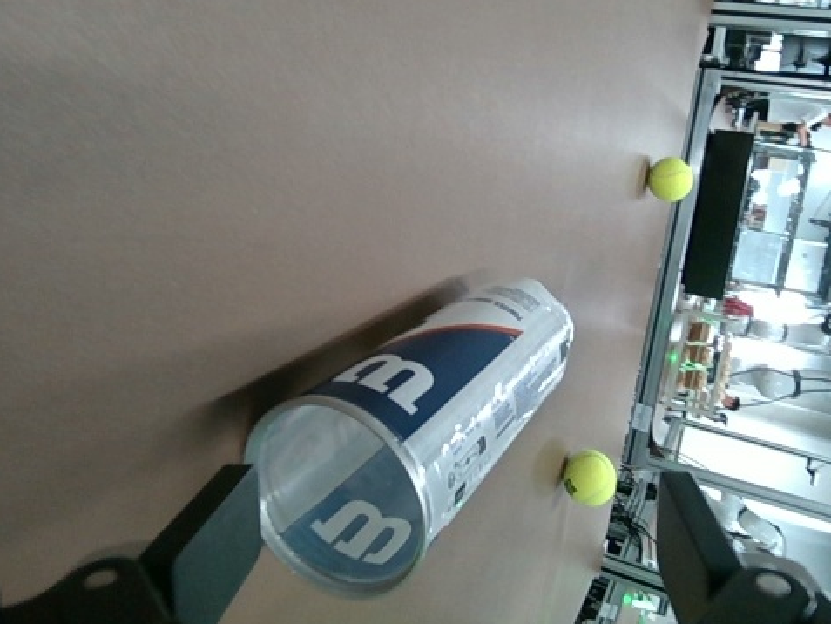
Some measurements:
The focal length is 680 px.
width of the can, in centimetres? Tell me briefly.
About 6.9 cm, judging by the image.
